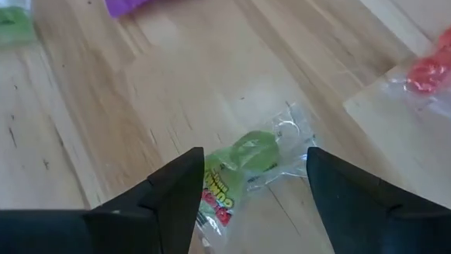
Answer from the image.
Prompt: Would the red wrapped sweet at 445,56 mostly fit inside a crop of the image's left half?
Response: no

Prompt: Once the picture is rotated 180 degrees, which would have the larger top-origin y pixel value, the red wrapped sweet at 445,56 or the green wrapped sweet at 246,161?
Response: the red wrapped sweet

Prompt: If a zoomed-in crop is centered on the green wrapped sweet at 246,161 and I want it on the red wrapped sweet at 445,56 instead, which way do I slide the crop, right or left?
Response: right

